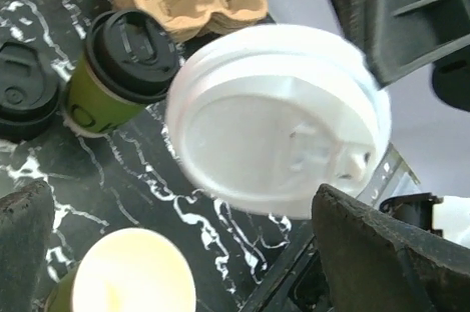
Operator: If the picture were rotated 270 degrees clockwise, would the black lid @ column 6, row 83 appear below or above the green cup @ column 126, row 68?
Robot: below
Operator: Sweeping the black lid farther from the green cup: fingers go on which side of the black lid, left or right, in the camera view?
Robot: right
